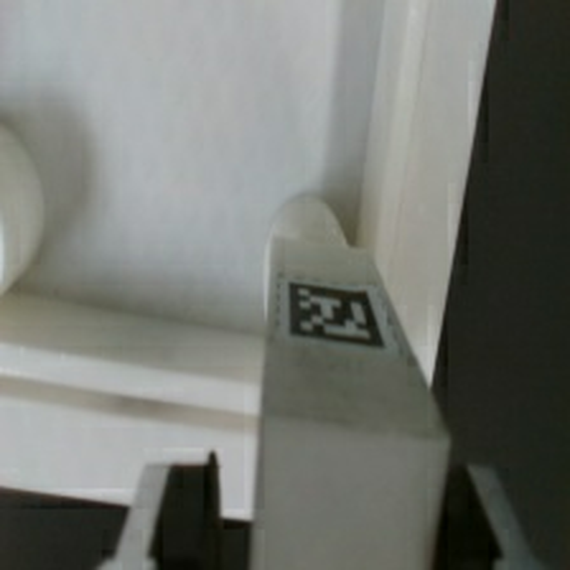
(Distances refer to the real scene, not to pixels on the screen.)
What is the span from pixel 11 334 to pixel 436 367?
0.532 ft

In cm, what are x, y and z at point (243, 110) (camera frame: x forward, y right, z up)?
(14.6, -1.7, 3.5)

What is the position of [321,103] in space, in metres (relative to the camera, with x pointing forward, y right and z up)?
(0.147, 0.012, 0.037)

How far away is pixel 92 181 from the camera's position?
14.6 centimetres

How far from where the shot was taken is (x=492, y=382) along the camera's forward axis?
0.587 feet

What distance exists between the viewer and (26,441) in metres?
0.136

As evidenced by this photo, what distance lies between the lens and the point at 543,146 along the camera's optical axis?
0.526 ft

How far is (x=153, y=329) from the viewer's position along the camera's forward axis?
0.152 meters

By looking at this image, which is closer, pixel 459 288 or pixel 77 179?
pixel 77 179

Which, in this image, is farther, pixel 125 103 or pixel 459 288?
pixel 459 288

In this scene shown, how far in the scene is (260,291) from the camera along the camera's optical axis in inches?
6.27

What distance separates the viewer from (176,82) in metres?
0.142

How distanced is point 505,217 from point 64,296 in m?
0.174

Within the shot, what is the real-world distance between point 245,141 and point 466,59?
0.246 feet

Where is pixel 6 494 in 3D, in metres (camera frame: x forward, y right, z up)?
(0.166, -0.117, -0.050)

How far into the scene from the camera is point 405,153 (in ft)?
0.418

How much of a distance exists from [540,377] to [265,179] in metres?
0.133

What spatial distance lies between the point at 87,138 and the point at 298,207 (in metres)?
0.076

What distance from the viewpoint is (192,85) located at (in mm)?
143

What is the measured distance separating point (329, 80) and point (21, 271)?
115 millimetres
